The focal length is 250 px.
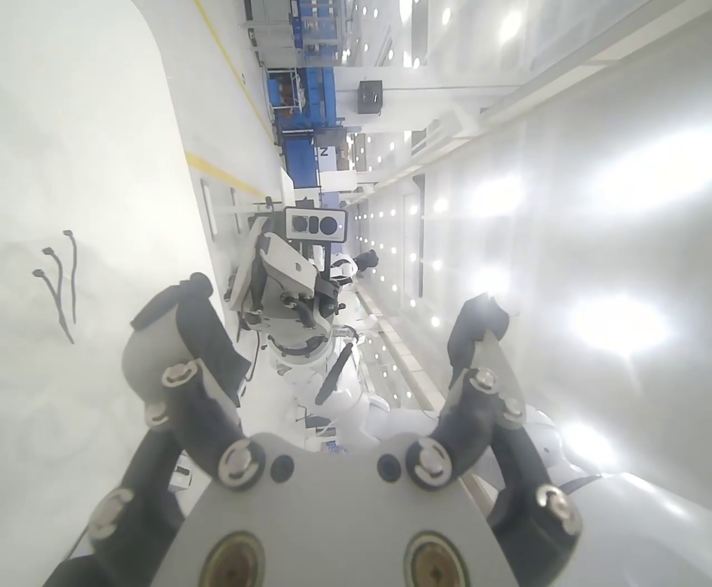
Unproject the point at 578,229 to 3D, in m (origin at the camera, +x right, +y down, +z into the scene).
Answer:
(3.267, -0.853, 3.427)

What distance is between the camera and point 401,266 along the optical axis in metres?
6.61

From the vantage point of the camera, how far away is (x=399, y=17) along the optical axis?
490.9 centimetres

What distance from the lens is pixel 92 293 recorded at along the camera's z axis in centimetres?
26.6

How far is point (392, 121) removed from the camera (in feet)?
18.92

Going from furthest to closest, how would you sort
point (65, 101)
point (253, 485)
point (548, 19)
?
point (548, 19)
point (65, 101)
point (253, 485)

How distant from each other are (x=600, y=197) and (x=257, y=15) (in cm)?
576.4

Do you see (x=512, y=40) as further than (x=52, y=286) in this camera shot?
Yes

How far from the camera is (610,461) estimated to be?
10.211 feet

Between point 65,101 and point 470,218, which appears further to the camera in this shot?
point 470,218

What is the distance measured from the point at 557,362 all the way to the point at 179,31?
18.294 feet

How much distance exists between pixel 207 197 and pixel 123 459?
2.12 m

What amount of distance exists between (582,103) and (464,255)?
8.516 feet

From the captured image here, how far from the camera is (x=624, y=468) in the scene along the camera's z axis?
9.874 feet

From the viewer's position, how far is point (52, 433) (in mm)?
214

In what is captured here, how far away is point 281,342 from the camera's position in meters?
0.24

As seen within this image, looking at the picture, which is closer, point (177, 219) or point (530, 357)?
point (177, 219)

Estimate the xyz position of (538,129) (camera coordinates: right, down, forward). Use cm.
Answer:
(311.4, -256.6, 393.3)

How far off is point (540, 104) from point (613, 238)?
2463mm

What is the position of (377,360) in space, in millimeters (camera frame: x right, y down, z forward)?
(907, 1784, 6397)

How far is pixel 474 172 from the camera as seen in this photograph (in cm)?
483.0

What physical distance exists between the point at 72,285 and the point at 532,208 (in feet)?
16.79

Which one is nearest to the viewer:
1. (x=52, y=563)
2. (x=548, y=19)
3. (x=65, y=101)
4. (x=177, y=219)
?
(x=52, y=563)
